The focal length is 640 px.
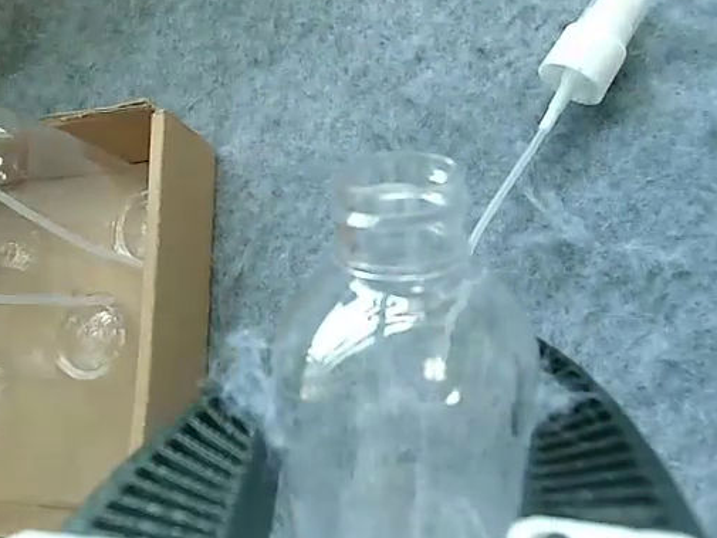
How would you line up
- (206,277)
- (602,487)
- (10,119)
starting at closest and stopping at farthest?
(602,487) < (10,119) < (206,277)

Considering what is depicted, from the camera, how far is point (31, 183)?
0.198 metres

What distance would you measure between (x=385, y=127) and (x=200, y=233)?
82mm

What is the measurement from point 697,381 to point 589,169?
0.074 metres

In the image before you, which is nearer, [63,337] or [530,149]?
[530,149]

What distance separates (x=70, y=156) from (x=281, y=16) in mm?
108

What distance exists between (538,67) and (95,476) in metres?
0.229

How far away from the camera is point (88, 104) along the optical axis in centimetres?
29.1

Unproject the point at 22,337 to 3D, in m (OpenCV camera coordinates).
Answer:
(-0.147, 0.030, 0.276)

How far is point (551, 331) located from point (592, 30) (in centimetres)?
9.8

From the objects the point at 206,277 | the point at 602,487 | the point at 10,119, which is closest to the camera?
the point at 602,487

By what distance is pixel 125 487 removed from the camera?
91mm

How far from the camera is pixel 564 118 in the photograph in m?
0.224

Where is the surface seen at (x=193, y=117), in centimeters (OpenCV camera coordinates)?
(-7.1, -6.5, 27.2)

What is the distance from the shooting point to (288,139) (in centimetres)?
25.6

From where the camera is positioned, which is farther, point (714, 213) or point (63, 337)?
point (63, 337)

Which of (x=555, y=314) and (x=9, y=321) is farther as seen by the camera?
(x=9, y=321)

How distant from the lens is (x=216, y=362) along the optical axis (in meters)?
0.247

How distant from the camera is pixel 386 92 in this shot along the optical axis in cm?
24.6

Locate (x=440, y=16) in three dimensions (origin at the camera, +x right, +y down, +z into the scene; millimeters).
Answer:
(31, -96, 245)

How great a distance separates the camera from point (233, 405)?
0.112 meters

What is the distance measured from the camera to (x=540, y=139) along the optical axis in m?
0.221

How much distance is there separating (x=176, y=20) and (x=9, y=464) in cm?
20.5
